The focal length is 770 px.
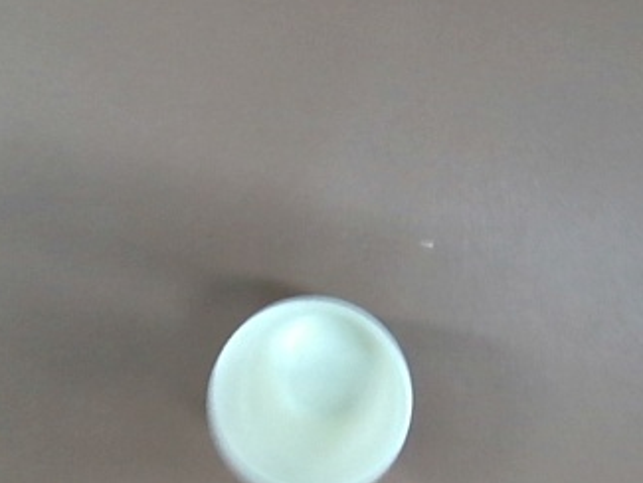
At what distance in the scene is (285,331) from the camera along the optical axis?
0.348 m

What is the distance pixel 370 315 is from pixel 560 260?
3.62 inches

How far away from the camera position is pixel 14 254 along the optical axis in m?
0.378

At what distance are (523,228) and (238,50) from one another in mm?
158

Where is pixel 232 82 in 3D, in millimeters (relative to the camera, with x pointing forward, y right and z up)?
(370, -42, 75)

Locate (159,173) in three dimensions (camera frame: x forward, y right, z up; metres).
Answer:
(0.373, -0.078, 0.032)

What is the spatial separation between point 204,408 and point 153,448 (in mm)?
33

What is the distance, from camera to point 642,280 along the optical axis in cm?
35.1

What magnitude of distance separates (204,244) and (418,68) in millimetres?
130

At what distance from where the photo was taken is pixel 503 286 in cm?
35.7

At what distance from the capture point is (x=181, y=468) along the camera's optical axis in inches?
14.52

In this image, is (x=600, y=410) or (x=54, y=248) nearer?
(x=600, y=410)

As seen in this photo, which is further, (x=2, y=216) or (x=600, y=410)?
(x=2, y=216)

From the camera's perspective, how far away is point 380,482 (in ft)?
1.183

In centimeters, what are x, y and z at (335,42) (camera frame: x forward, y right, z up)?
(36.6, 0.7, 9.2)

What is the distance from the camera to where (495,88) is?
1.177 ft

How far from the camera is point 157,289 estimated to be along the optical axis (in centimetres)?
37.2

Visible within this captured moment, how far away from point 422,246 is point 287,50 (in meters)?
0.112

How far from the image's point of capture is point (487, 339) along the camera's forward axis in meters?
0.357

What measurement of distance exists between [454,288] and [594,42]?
0.129 m
